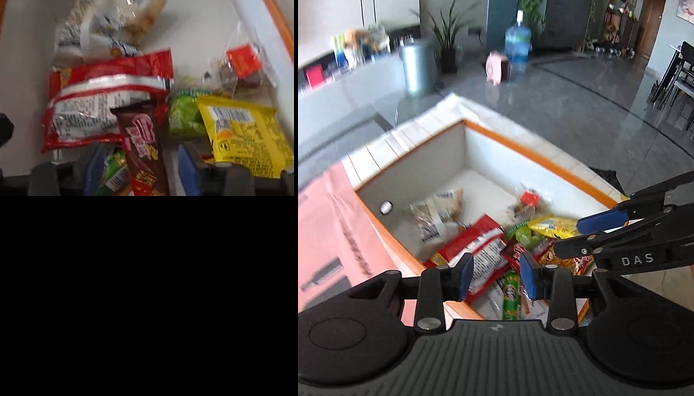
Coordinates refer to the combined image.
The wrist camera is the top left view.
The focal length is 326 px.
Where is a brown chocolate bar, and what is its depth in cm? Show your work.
Location: (145, 157)
Endpoints: (128, 171), (164, 163)
Span in the image = sqrt((164 - 128)^2 + (171 - 163)^2) = 37 px
Real span ≈ 2.8 cm
Depth = focal length * real span / span in the image = 326 * 2.8 / 37 = 24.7 cm
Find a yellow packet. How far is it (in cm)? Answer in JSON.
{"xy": [242, 135], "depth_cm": 21.2}
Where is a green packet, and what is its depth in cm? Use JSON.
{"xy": [184, 116], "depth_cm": 24.7}
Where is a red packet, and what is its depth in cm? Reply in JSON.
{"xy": [104, 97], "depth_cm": 26.5}
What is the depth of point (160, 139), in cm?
23.8
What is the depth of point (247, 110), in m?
0.236
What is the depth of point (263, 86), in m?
0.255
